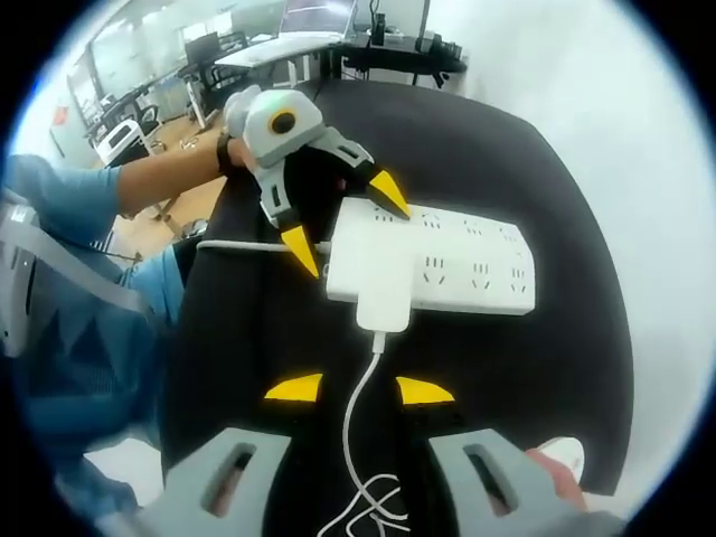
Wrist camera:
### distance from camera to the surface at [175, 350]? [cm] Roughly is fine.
17 centimeters

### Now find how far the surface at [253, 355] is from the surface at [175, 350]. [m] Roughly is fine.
0.09 meters

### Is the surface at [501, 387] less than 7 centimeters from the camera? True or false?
false

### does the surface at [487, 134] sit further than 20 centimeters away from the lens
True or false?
true

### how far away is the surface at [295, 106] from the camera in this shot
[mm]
163 millimeters

